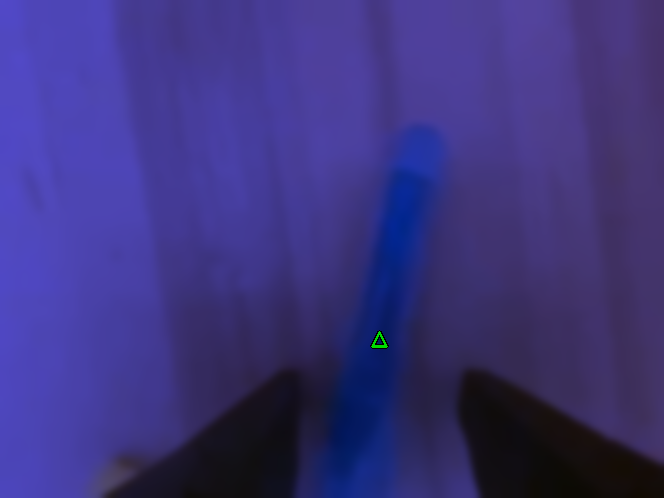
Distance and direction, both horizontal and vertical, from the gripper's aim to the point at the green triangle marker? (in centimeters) left: 0.2 cm / up: 1.1 cm
